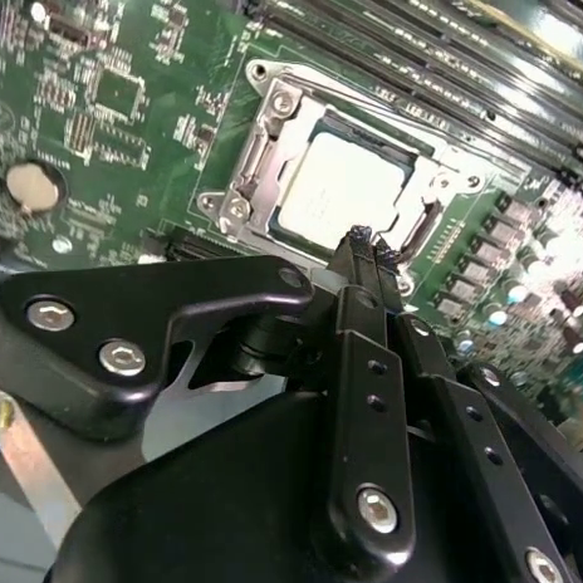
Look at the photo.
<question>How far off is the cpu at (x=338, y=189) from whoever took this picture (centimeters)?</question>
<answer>Roughly 19.6 cm from the viewpoint.</answer>
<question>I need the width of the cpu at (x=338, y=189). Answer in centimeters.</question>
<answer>About 4.3 cm, judging by the image.</answer>
